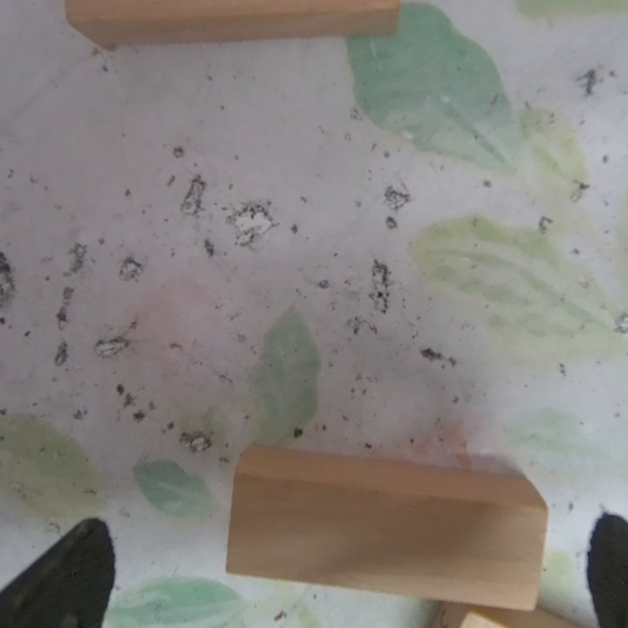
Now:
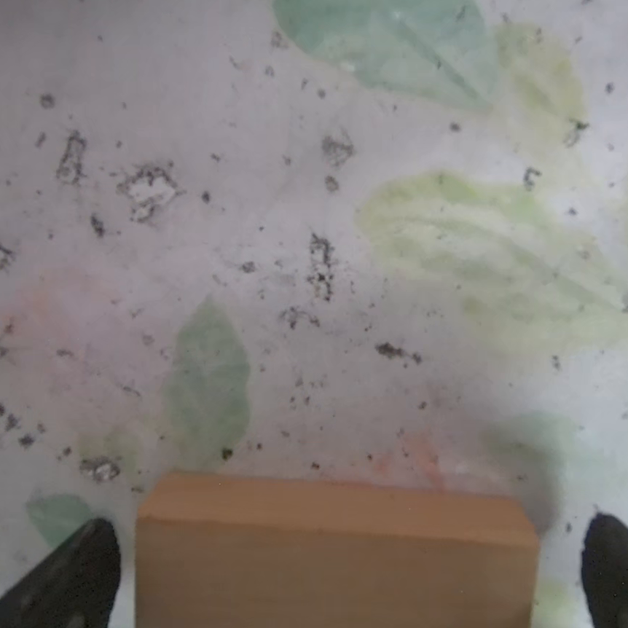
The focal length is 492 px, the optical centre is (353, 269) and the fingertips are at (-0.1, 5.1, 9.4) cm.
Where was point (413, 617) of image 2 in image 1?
[446, 566]
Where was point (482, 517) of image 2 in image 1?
[502, 491]
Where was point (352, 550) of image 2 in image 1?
[401, 509]
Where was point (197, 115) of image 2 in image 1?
[291, 167]
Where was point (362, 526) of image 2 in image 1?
[409, 490]
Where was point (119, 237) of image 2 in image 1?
[225, 256]
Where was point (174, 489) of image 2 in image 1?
[258, 456]
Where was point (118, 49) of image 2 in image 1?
[235, 115]
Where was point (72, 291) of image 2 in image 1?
[185, 297]
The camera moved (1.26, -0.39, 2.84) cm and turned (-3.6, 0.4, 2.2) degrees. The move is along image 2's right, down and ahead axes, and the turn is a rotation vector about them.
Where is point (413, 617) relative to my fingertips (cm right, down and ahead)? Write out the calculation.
In image 1: (446, 566)
Lens distortion: small
With the camera's turn undone = (446, 566) rotated by (3.6, -0.4, -2.2) degrees = (450, 521)
Shift in y = 521 - 617 = -96 px
Pixels from centre = 521 - 269 = 252 px
Depth = (focal length * move down - pixels from centre * move ahead) / shift = (492 * (-0.39) - 252 * 2.84) / (-96) = (-191.88 - 715.68) / (-96) = -907.56 / (-96) = 9.5 cm
Right of the camera ~ 1.2 cm
Down from the camera ~ 6.3 cm
Offset = (right, down, depth) - fingertips = (1.2, 6.3, 9.5) - (-0.1, 5.1, 9.4) = (1.3, 1.2, 0.1) cm
If I closed now, would that point be between the fingertips? maybe
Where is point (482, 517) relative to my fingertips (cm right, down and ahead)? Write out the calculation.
In image 1: (502, 491)
Lens distortion: small
With the camera's turn undone = (502, 491) rotated by (3.6, -0.4, -2.2) degrees = (502, 449)
Shift in y = 449 - 517 = -68 px
Pixels from centre = 449 - 269 = 180 px
Depth = (focal length * move down - pixels from centre * move ahead) / shift = (492 * (-0.39) - 180 * 2.84) / (-68) = (-191.88 - 511.2) / (-68) = -703.08 / (-68) = 10.3 cm
Right of the camera ~ 2.7 cm
Down from the camera ~ 4.9 cm
Offset = (right, down, depth) - fingertips = (2.7, 4.9, 10.3) - (-0.1, 5.1, 9.4) = (2.8, -0.2, 0.9) cm
If I closed now, would that point be between the fingertips? maybe
